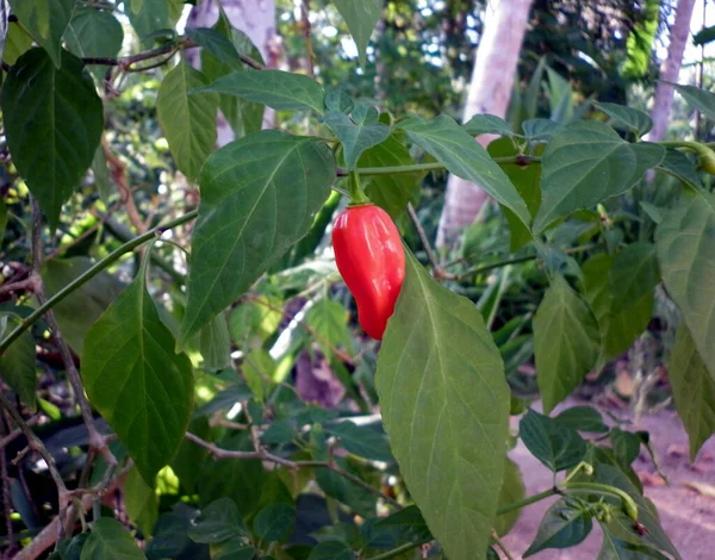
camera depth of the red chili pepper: 337 mm
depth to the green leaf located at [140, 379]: 364 mm
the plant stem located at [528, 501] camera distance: 382 mm
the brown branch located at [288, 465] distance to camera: 509 mm
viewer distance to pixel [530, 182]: 422 mm
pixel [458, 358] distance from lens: 318 mm
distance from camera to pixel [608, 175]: 329 mm
